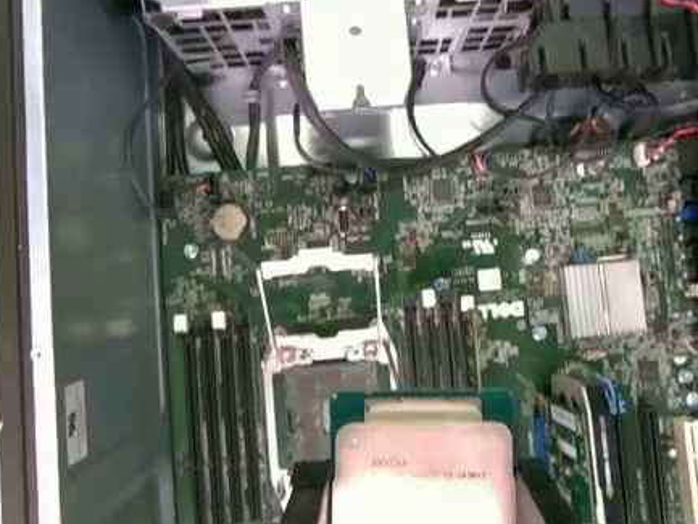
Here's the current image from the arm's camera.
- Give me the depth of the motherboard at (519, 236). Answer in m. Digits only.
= 0.366
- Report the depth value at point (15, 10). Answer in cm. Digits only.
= 22.4
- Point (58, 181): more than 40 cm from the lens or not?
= No
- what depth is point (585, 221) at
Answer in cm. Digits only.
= 36.5
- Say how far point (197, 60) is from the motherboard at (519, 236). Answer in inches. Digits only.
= 8.3
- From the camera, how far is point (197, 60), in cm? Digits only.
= 36.2
